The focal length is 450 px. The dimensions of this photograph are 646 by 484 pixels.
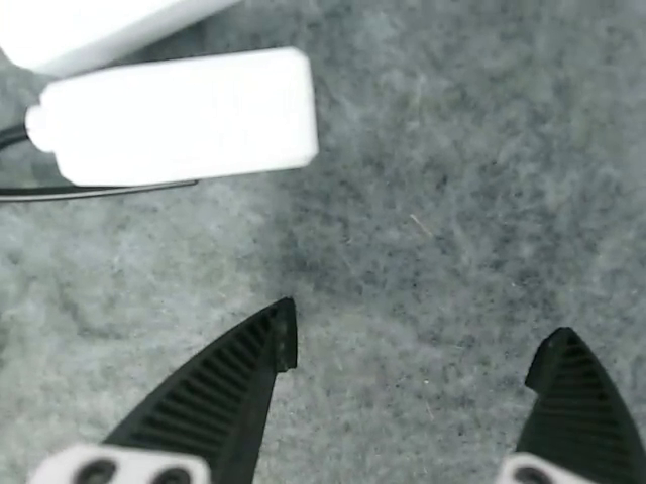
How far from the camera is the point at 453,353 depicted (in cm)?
12.8

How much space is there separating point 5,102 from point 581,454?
14.8 centimetres

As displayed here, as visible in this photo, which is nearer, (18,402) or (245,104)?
(245,104)

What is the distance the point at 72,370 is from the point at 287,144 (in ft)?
0.317

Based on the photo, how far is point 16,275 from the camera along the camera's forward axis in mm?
124

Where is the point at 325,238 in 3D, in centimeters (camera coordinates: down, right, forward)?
(-0.1, -0.2, 12.0)

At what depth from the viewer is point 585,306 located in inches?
4.87

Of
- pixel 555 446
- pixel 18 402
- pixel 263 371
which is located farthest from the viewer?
pixel 18 402

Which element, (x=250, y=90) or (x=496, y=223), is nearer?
(x=250, y=90)

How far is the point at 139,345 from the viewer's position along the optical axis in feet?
0.422

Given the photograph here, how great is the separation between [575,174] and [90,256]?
0.419 feet

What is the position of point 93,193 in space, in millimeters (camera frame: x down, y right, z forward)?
(-13, -61, 117)

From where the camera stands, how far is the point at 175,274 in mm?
123

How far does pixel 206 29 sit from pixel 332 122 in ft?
0.119

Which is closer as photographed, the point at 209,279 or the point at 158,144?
the point at 158,144

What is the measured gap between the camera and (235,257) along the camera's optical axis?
4.79 inches

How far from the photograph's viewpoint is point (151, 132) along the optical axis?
8.7 centimetres

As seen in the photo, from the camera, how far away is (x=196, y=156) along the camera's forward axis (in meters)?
0.088

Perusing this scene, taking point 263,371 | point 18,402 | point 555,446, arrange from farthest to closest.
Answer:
point 18,402
point 263,371
point 555,446

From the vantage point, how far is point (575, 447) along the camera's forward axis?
8.2 centimetres

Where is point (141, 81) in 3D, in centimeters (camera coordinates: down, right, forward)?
(-3.0, -3.6, 8.5)

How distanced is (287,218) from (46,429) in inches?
3.87
